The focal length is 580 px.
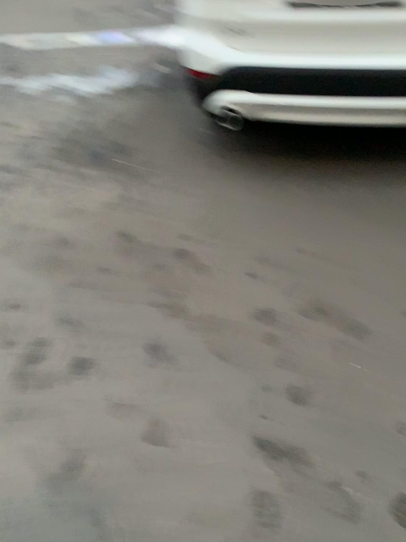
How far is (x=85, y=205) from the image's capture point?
2.78 meters

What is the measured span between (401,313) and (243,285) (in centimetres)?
57

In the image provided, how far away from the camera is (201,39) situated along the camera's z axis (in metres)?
2.77

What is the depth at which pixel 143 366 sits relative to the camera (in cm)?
187

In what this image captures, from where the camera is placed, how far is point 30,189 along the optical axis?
2967 millimetres

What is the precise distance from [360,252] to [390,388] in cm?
74

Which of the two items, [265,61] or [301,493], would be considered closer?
[301,493]

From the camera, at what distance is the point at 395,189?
2738mm

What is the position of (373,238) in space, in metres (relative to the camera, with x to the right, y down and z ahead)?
(0.70, -0.13, 2.38)

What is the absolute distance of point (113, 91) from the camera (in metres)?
4.19

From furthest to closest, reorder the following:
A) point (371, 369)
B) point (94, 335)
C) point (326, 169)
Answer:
point (326, 169)
point (94, 335)
point (371, 369)

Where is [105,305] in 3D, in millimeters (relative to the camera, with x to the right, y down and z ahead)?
(-357, 125, 2143)

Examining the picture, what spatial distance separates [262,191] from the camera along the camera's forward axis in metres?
2.80

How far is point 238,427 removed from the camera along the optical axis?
5.37 feet

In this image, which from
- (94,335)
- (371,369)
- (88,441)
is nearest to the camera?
(88,441)

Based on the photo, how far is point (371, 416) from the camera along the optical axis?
1626 millimetres

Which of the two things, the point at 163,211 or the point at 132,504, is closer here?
the point at 132,504

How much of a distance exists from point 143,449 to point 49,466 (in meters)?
0.25

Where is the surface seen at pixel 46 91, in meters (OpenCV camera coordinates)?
(-1.12, -1.29, 4.26)

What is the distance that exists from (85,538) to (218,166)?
208cm

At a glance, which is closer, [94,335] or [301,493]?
[301,493]

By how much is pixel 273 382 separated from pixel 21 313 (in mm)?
961

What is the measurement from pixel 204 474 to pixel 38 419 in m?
0.53
